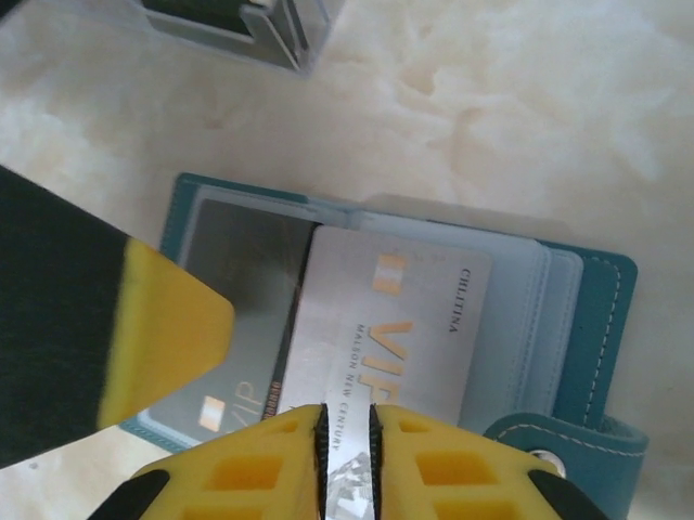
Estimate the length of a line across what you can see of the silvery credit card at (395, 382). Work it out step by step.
Actual size ≈ 5.6 cm
Edge pixels: (287, 359), (462, 397)
Apparent size = sqrt((462 - 287)^2 + (397 - 359)^2) = 179 px
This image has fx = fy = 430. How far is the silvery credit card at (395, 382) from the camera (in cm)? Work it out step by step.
Distance = focal length * actual size / apparent size = 430 * 5.6 / 179 = 13.5 cm
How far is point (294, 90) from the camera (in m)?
0.162
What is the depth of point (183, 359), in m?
0.094
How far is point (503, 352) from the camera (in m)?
0.115
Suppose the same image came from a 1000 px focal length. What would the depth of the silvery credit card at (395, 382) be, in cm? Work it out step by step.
Distance = focal length * actual size / apparent size = 1000 * 5.6 / 179 = 31.3 cm
